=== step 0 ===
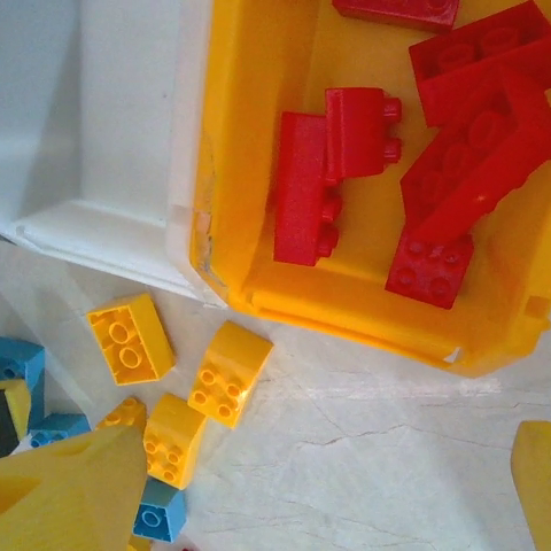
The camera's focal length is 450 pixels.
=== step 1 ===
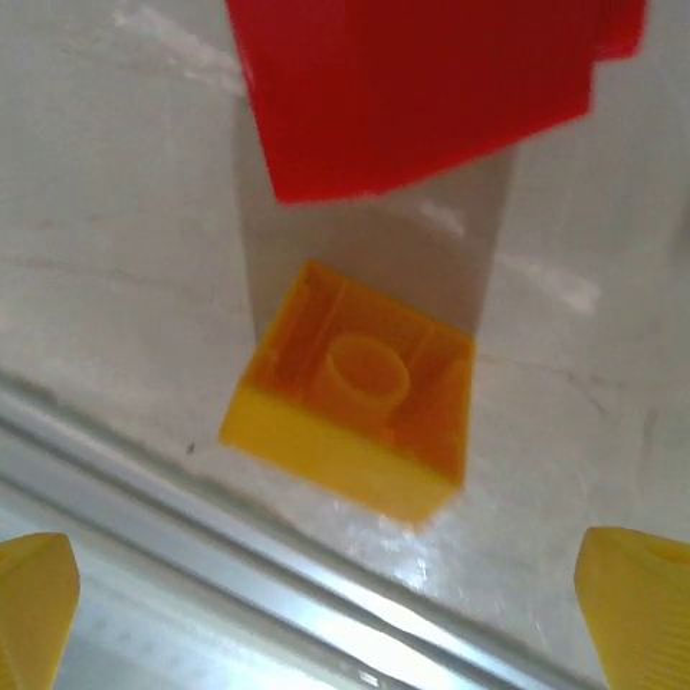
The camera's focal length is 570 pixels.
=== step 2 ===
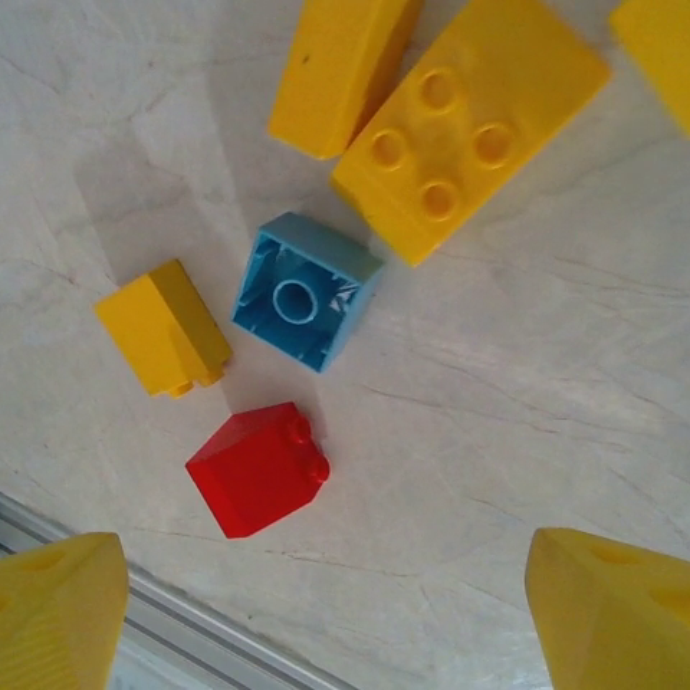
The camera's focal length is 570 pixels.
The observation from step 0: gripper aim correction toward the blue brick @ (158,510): left: 11 cm; down: 20 cm
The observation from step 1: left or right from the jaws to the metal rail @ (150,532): left
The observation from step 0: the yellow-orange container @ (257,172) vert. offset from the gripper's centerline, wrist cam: up: 3 cm
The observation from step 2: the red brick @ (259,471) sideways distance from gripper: left: 2 cm
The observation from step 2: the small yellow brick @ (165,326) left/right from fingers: left: 5 cm
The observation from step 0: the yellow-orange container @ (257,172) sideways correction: left: 3 cm
